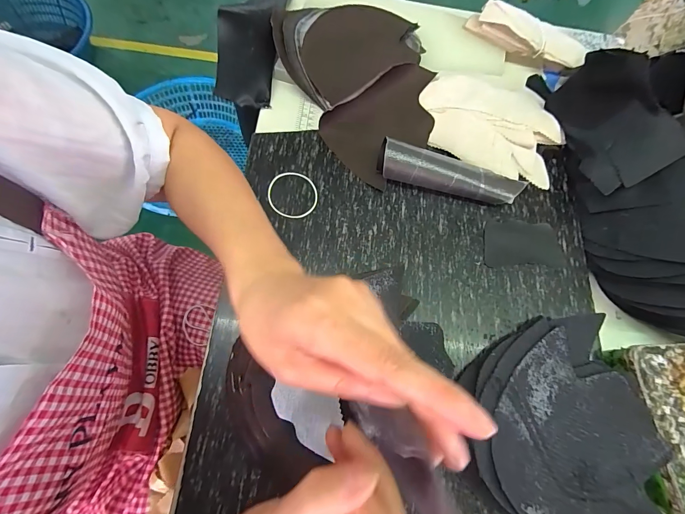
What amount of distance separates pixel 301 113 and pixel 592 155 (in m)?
0.35

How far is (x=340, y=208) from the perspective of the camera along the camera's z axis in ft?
1.25

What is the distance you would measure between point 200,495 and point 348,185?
0.33m

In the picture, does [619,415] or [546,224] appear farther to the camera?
[546,224]

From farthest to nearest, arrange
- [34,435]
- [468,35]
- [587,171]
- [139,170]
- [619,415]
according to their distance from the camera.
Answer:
[468,35], [587,171], [619,415], [139,170], [34,435]

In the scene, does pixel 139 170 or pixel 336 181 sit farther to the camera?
pixel 336 181

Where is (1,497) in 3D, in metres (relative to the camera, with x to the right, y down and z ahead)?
(-0.200, 0.141, 0.197)

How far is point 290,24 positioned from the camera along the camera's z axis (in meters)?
0.44

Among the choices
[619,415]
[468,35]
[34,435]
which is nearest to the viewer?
[34,435]

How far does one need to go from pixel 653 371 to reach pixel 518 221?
7.57 inches

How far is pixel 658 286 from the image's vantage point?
33.9 centimetres

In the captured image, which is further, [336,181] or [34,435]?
[336,181]

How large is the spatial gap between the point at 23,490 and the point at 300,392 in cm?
18.0

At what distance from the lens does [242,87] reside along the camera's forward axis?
0.43 meters

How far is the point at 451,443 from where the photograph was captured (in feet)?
0.51

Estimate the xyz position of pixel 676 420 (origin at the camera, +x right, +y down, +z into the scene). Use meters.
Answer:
(0.307, 0.151, 0.309)

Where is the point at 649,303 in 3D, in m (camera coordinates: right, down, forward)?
(0.313, 0.048, 0.343)

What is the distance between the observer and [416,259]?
370mm

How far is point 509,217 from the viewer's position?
0.40 metres

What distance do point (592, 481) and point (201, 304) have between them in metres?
0.45

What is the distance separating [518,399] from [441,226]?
0.19 metres

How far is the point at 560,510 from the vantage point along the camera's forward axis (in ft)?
0.92

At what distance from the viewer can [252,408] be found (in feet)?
0.90
